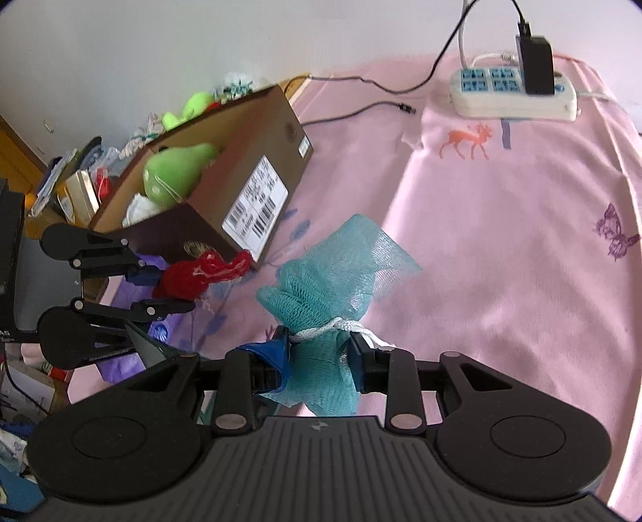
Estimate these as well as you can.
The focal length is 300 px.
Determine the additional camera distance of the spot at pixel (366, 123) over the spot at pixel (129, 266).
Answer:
0.164 m
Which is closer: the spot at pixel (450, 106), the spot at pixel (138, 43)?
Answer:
the spot at pixel (450, 106)
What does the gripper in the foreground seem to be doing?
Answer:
Handling a mesh pouch
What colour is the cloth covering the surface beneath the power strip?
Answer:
Pink
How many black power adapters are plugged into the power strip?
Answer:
One
